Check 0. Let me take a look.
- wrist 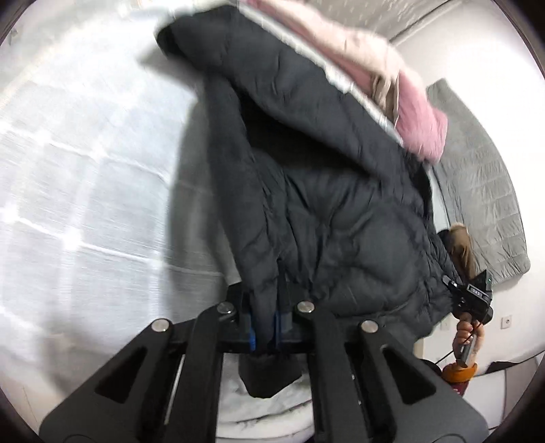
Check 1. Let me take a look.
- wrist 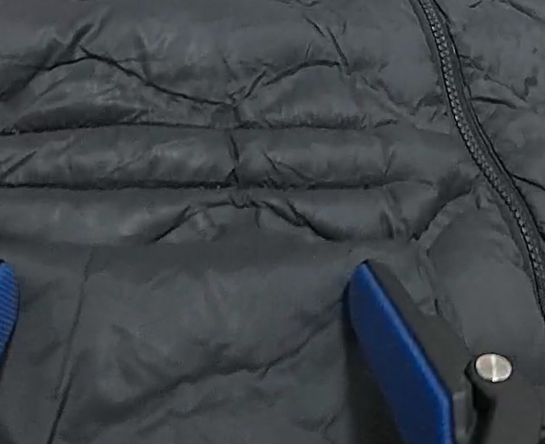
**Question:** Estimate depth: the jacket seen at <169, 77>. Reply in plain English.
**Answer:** Maybe 14.3 centimeters.

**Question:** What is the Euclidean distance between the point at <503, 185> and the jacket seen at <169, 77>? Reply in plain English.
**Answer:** It comes to 11.5 centimeters.

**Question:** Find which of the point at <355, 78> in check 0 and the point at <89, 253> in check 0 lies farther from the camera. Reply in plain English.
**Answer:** The point at <355, 78> in check 0 lies farther out.

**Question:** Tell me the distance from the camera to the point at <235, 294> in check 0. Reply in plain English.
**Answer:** That's 8.9 centimeters.

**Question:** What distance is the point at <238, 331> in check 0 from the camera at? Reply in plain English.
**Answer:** Looks like 6.8 centimeters.

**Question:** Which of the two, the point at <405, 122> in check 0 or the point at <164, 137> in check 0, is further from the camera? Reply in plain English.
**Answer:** That would be the point at <405, 122> in check 0.

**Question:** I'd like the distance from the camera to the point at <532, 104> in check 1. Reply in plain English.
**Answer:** Roughly 18.9 centimeters.

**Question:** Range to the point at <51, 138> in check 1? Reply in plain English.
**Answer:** It's roughly 13.1 centimeters from the lens.

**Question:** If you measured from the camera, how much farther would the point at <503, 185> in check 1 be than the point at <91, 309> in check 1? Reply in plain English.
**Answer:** Around 5.4 centimeters, I think.

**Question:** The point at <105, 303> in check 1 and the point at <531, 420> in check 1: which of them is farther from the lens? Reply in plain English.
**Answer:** The point at <105, 303> in check 1, by depth.

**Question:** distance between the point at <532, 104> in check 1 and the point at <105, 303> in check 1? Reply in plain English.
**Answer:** Estimated: 18.0 centimeters.

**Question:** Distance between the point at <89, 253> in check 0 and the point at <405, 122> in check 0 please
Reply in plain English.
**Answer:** 104.0 centimeters or so.

